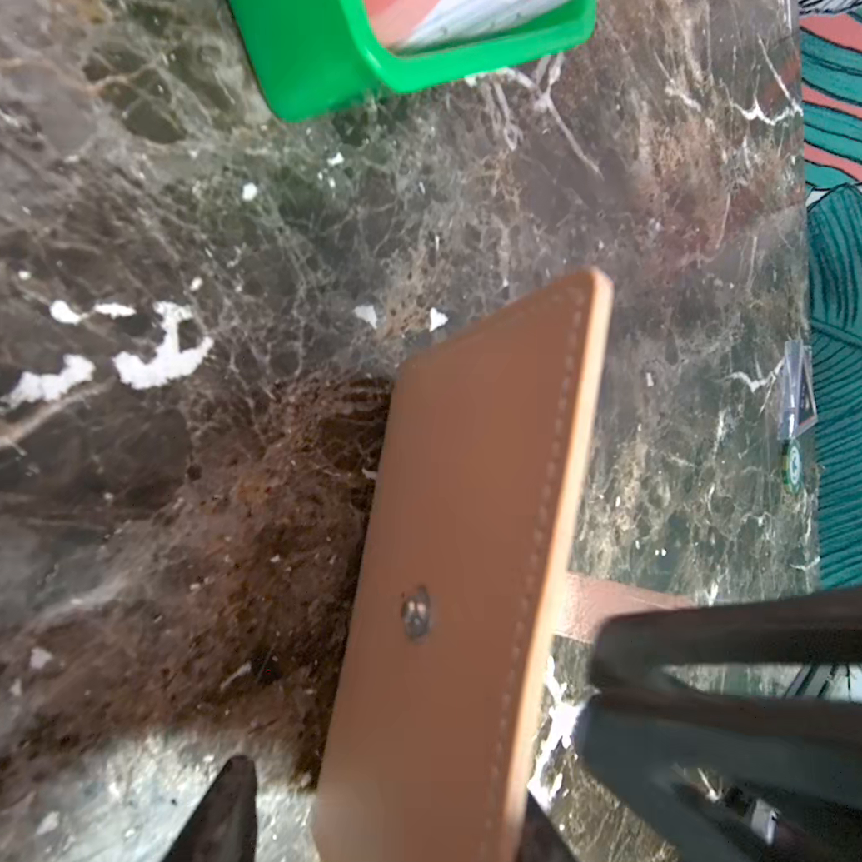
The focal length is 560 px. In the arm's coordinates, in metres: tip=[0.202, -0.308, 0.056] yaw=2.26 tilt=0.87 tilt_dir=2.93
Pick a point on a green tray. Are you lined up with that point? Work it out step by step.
Green tray: at (319, 59)
Where the gripper would land, going straight down: (361, 784)
Error right in the image: about 0.002 m
Error up in the image: about 0.125 m
Image right, in the arm's axes = (cos(yaw), sin(yaw)) = (cos(2.26), sin(2.26)) = (-0.636, 0.772)
Image up, in the arm's axes = (-sin(yaw), cos(yaw)) = (-0.772, -0.636)
Move = error right * image right + error up * image up = 0.002 * (-0.636, 0.772) + 0.125 * (-0.772, -0.636) = (-0.098, -0.078) m
New position = tip + move = (0.202, -0.308) + (-0.098, -0.078) = (0.104, -0.386) m
Length of the move = sqrt((-0.098)^2 + (-0.078)^2) = 0.125 m
Lined up (within 0.02 m)? 0.125 >= 0.02, so no
